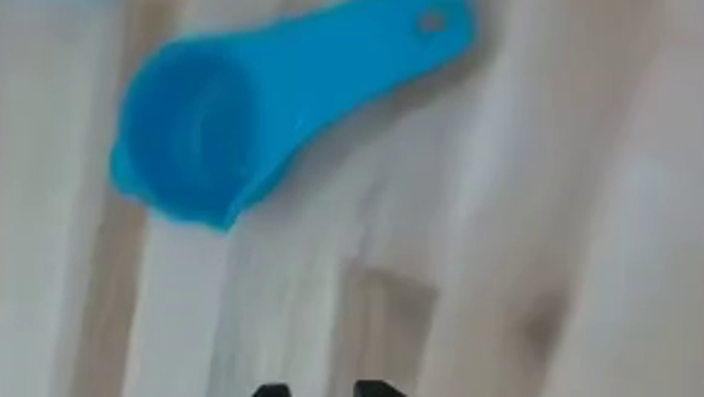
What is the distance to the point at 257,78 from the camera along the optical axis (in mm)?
273

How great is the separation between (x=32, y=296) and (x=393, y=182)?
19.4 centimetres

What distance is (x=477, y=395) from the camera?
281 millimetres

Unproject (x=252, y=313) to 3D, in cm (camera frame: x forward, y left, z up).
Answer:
(31.6, 4.1, -4.7)

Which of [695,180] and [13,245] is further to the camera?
[13,245]

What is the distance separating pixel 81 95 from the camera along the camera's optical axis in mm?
349

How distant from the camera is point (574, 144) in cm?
26.8

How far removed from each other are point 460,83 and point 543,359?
9.8 cm

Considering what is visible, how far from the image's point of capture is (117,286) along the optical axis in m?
0.344

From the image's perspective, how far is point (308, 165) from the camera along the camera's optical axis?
1.000 ft

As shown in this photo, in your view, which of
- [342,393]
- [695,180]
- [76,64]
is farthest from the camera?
[76,64]

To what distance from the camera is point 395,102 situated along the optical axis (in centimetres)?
29.1

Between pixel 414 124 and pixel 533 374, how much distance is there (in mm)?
96

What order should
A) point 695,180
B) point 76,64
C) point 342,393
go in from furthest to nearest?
point 76,64 → point 342,393 → point 695,180

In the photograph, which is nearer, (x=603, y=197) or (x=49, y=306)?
(x=603, y=197)

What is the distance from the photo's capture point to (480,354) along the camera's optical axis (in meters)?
0.280

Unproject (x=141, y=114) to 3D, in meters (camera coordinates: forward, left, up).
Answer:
(0.299, 0.082, 0.032)

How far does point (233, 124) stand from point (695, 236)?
16.1cm

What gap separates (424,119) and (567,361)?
96 millimetres

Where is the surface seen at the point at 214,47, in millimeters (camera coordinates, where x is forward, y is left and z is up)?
(279, 49, 53)

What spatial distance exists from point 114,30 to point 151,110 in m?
0.063

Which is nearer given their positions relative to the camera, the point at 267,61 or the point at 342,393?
the point at 267,61

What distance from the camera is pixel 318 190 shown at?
30.3cm
